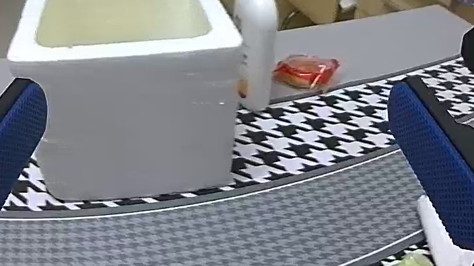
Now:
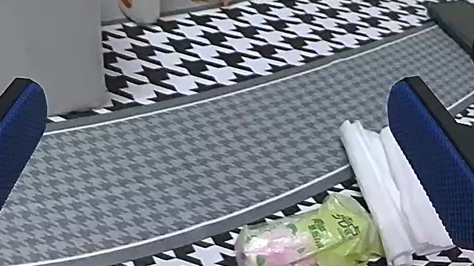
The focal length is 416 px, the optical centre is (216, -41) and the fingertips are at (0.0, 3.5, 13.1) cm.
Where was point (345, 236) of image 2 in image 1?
out of view
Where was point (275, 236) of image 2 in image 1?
out of view
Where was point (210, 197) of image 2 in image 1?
[315, 256]
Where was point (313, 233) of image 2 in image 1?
out of view
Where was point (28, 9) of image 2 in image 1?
[181, 117]
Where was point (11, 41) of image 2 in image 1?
[158, 138]
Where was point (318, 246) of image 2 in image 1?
out of view
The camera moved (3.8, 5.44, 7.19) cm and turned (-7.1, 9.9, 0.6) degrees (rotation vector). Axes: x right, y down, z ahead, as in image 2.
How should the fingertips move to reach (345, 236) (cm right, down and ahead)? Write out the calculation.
Match in image 1: out of view, so can't triangulate
Depth ≈ 18.3 cm
Right of the camera ≈ 7.1 cm
Down from the camera ≈ 15.2 cm
From the fingertips = (right, down, depth) - fingertips = (7.1, 15.2, 18.3) - (0.0, 3.5, 13.1) = (7.1, 11.7, 5.2) cm
Between the fingers? no
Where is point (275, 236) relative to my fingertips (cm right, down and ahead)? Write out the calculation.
Match in image 1: out of view, so can't triangulate
Depth ≈ 18.8 cm
Right of the camera ≈ 3.2 cm
Down from the camera ≈ 15.0 cm
From the fingertips = (right, down, depth) - fingertips = (3.2, 15.0, 18.8) - (0.0, 3.5, 13.1) = (3.2, 11.5, 5.7) cm
Between the fingers? no
